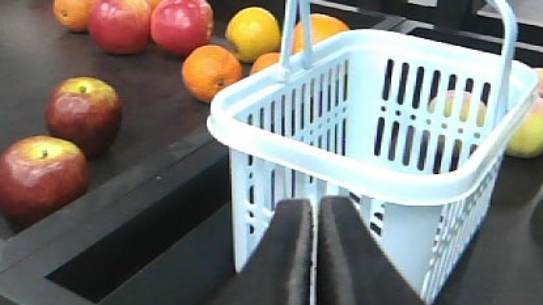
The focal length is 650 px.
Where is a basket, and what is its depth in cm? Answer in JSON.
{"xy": [342, 118], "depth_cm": 66.6}
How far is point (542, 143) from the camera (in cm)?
74.0
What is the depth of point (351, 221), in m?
0.106
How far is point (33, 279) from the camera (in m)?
0.413
